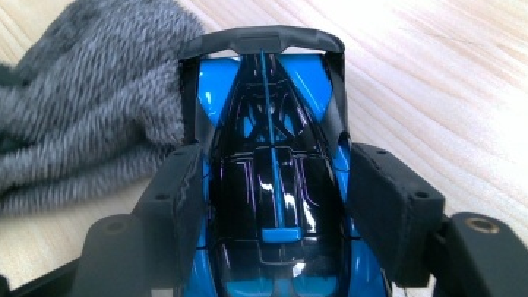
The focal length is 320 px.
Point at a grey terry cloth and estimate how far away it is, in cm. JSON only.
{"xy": [94, 113], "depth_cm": 12.7}
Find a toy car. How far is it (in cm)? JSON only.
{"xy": [285, 271], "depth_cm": 8.1}
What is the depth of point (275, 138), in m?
0.09
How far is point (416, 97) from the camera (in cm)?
15.8
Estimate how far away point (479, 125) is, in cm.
15.0
